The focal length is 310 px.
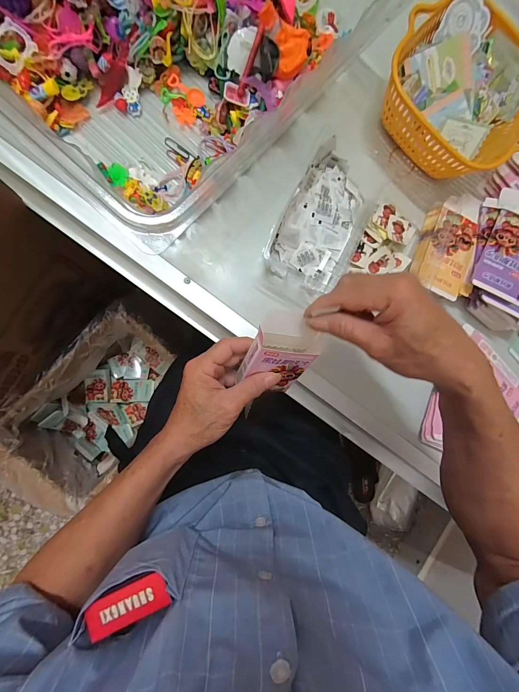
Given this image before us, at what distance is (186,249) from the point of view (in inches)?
15.70

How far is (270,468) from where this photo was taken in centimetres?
48.6

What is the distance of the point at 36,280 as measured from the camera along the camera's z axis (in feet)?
1.81

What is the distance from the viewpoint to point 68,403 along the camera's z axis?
2.866 ft

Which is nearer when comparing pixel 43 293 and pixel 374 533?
pixel 43 293

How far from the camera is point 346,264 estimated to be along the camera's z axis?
431 millimetres

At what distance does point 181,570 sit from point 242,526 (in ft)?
0.33

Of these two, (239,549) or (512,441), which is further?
(239,549)

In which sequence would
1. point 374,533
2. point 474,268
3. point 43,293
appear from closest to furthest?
point 474,268 < point 43,293 < point 374,533

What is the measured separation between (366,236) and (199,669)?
46.8cm

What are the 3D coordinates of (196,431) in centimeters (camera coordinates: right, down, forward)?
(-6.4, 8.7, 31.4)

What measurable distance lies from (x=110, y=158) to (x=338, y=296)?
0.34m

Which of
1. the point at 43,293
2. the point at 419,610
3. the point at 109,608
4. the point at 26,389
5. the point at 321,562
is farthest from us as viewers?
the point at 26,389

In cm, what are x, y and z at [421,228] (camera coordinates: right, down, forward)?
(24.1, -17.5, 45.8)

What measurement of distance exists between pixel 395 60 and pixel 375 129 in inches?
3.41

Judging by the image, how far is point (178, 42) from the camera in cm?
37.4

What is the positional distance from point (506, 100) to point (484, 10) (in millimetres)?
112

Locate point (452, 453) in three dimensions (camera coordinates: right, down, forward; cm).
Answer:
(18.8, 10.4, 30.0)

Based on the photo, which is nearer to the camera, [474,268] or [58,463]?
[474,268]

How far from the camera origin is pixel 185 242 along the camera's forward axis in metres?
0.40

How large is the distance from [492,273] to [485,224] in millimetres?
78

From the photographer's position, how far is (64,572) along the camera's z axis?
282 mm

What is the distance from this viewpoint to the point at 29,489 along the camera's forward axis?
28.03 inches
